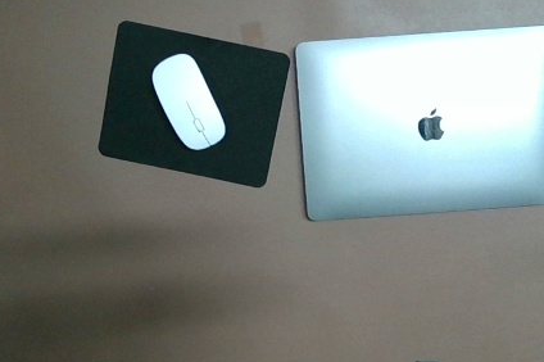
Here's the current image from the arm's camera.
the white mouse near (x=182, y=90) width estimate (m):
0.054
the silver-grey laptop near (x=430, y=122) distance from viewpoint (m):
0.584
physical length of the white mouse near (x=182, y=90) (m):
0.111
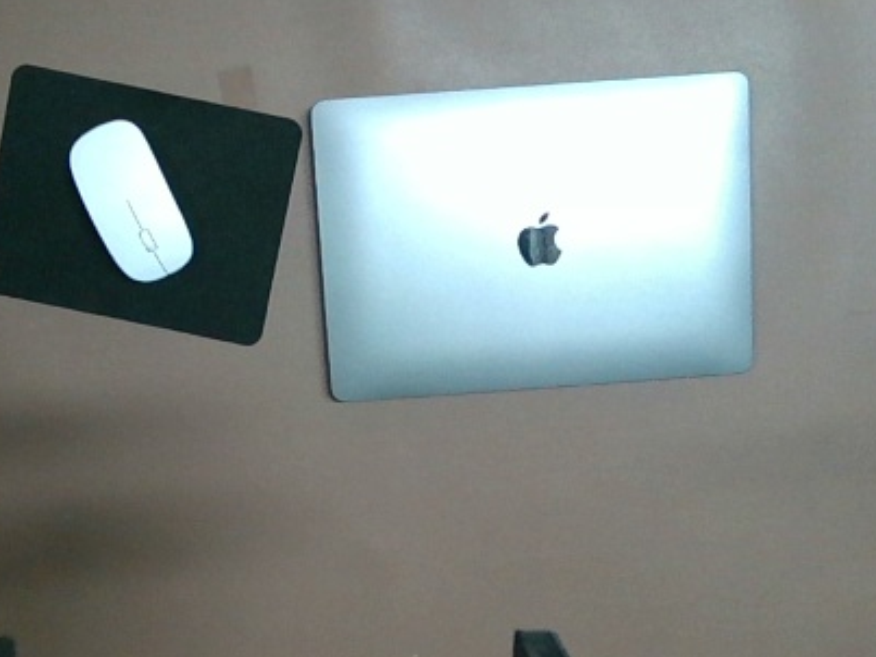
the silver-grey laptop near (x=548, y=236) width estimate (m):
0.207
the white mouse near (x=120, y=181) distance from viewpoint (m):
0.570
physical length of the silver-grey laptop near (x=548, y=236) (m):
0.300
